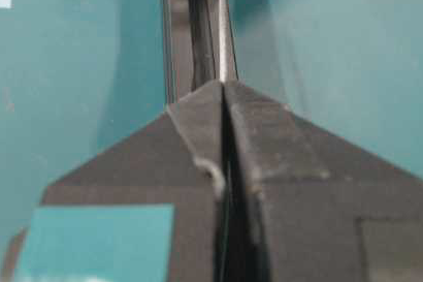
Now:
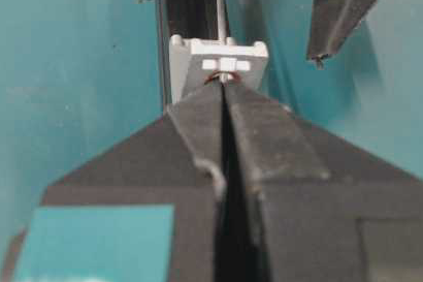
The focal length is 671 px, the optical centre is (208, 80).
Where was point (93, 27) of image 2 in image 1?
out of view
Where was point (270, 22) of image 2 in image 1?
out of view
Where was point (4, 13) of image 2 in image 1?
out of view
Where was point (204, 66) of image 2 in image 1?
out of view
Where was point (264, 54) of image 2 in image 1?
out of view
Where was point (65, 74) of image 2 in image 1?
out of view
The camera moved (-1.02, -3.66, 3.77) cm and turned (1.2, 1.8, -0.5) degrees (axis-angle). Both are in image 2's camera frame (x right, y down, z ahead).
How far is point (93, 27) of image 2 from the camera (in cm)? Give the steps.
In image 1: out of view, so can't triangulate
Depth by eye ≈ 24.3 cm
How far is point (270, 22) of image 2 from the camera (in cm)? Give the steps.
In image 1: out of view, so can't triangulate
Depth by eye ≈ 26.4 cm
